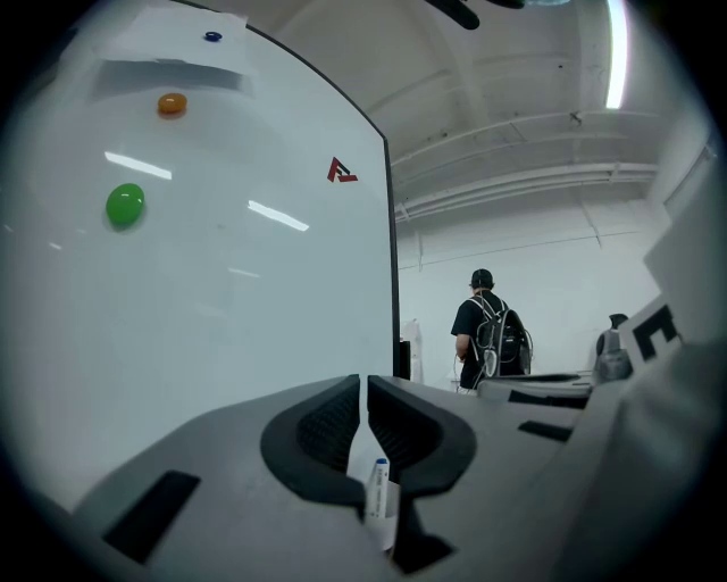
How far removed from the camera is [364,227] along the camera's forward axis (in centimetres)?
26.2

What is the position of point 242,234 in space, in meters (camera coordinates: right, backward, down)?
(-0.102, -0.124, -0.048)

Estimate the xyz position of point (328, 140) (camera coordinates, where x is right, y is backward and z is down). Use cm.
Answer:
(-5.6, -22.5, -24.7)

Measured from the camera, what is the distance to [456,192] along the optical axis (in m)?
1.783

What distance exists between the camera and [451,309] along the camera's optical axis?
211.2 cm

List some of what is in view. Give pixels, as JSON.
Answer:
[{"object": "white whiteboard marker", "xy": [376, 491]}]

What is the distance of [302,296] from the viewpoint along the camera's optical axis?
16.5cm

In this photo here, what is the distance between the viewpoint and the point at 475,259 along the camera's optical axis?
6.727 feet

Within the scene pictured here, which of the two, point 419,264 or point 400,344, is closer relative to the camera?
point 400,344

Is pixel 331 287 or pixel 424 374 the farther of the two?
pixel 424 374

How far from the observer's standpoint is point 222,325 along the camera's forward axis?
0.105 m

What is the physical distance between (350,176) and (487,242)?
97.76 inches

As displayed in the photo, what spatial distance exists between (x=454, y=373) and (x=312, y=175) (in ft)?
6.438

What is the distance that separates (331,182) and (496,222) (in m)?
2.705

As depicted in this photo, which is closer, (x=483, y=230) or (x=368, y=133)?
(x=368, y=133)

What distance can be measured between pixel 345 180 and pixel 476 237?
2.523 meters

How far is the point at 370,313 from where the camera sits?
0.805 ft

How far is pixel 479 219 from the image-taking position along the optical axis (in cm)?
209.5
